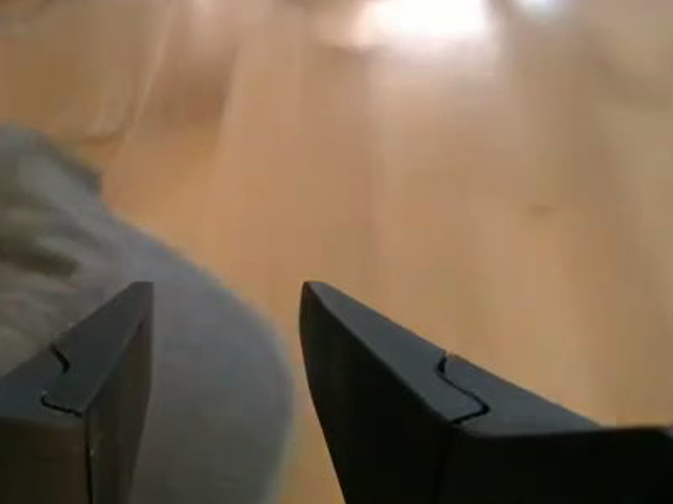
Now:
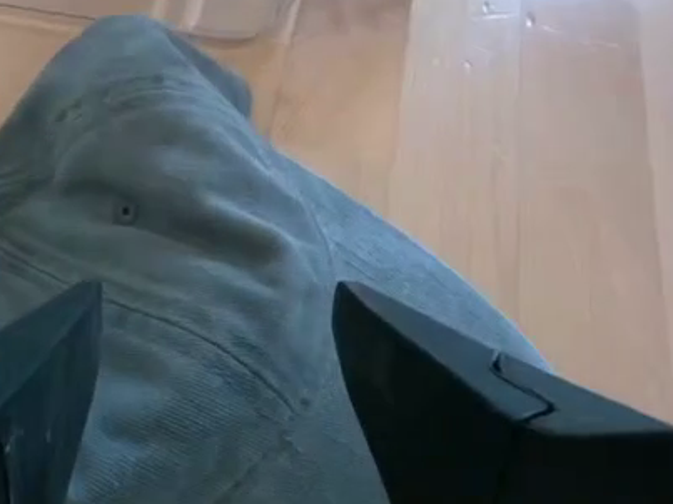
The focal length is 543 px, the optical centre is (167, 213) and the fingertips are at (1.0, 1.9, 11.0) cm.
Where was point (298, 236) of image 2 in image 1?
[126, 273]
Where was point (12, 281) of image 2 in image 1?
out of view
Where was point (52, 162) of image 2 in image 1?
out of view
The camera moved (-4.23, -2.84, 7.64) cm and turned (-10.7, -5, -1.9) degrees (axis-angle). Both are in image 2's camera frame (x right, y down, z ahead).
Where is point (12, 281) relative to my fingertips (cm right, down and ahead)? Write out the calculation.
Match in image 1: out of view, so can't triangulate
Depth by eye ≈ 16.6 cm
Right of the camera = (x - centre x) · depth / focal length = (12 - 167) · 16.6 / 543 = -4.7 cm
Down from the camera = (y - centre y) · depth / focal length = (281 - 213) · 16.6 / 543 = 2.1 cm
From the fingertips = (right, down, depth) - fingertips = (-4.7, 2.1, 16.6) - (1.0, 1.9, 11.0) = (-5.7, 0.2, 5.6) cm
Would closing now pinch that exact spot? no
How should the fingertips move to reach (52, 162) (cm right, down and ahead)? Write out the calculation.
Match in image 1: out of view, so can't triangulate
Depth by eye ≈ 17.6 cm
Right of the camera = (x - centre x) · depth / focal length = (52 - 167) · 17.6 / 543 = -3.7 cm
Down from the camera = (y - centre y) · depth / focal length = (162 - 213) · 17.6 / 543 = -1.7 cm
From the fingertips = (right, down, depth) - fingertips = (-3.7, -1.7, 17.6) - (1.0, 1.9, 11.0) = (-4.7, -3.6, 6.6) cm
Would closing now pinch that exact spot? no
